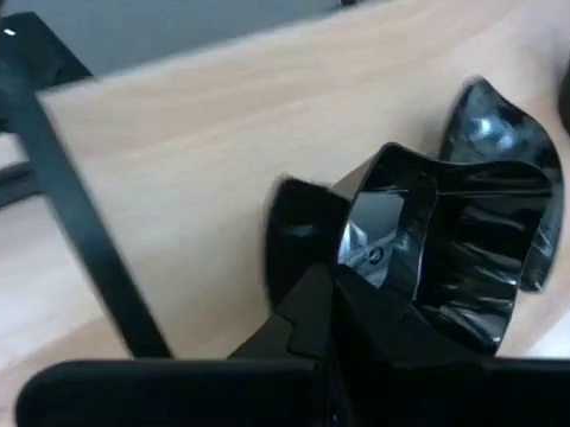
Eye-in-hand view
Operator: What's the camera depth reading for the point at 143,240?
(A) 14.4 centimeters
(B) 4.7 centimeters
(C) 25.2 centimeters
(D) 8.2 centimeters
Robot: (A) 14.4 centimeters
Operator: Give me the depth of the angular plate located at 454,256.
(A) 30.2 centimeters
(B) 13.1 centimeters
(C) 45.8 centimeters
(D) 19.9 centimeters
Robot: (B) 13.1 centimeters
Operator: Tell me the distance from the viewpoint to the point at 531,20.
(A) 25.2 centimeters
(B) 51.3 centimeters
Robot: (A) 25.2 centimeters
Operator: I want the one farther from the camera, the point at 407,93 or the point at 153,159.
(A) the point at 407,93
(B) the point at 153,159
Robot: (A) the point at 407,93
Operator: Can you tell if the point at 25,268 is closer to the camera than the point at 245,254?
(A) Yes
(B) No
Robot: (B) No
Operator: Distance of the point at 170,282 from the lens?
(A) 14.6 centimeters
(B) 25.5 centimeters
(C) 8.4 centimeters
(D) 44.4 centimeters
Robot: (A) 14.6 centimeters
